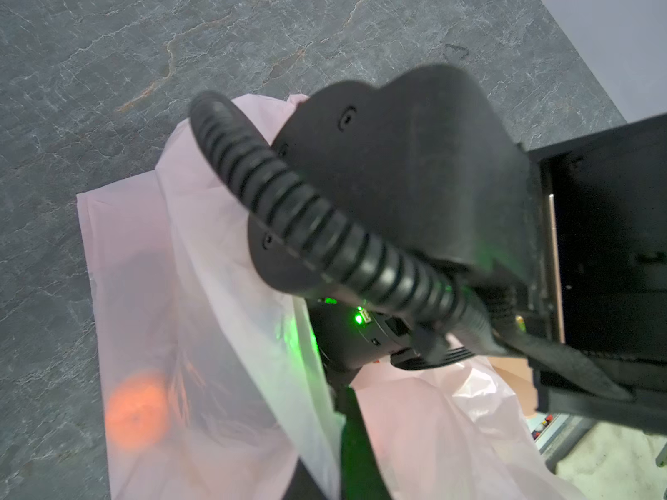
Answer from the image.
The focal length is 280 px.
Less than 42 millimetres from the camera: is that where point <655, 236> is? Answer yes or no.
no

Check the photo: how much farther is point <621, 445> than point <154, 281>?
about 60 millimetres

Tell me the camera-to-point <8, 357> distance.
about 256 millimetres

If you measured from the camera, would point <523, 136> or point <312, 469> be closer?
point <312, 469>

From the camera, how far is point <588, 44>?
about 519 millimetres

